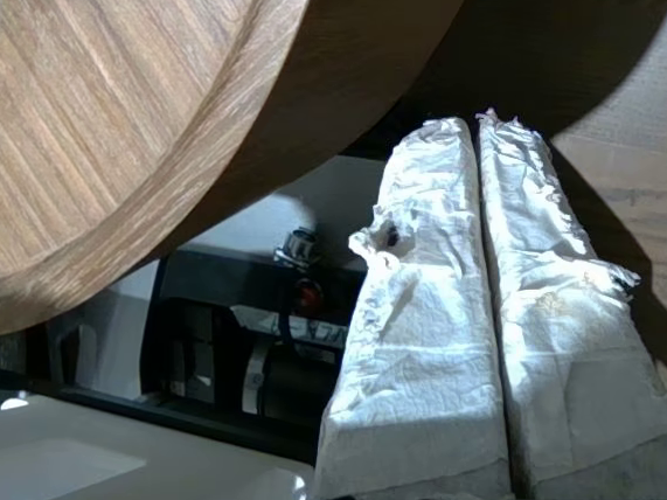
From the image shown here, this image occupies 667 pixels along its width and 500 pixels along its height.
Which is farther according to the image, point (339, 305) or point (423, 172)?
point (339, 305)

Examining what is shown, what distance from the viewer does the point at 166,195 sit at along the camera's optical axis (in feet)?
0.689

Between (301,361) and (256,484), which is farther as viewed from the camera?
(301,361)

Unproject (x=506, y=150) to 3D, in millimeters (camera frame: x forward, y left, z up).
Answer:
(109, -26, 15)

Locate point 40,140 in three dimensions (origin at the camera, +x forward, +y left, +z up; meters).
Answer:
(0.231, 0.087, 0.033)

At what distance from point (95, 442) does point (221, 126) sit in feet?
0.868

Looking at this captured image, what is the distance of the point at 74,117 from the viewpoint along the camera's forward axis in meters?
0.223

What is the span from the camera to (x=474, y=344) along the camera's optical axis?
81mm

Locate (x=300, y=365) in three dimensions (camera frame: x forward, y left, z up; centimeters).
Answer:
(65.7, 2.7, -9.7)

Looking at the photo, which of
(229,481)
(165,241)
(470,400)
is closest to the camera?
(470,400)

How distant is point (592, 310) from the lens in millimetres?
84

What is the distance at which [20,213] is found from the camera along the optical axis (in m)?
0.244

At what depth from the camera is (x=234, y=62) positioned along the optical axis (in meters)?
0.189

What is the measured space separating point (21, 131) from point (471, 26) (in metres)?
0.578

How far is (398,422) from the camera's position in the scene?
0.248 ft

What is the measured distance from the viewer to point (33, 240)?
246 mm

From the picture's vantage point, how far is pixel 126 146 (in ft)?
0.716

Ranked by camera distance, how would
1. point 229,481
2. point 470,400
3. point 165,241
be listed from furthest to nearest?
point 229,481
point 165,241
point 470,400

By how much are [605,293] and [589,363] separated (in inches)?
0.45

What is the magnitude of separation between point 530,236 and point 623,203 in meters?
0.686

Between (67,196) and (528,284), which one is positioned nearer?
(528,284)

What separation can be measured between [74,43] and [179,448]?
259 millimetres
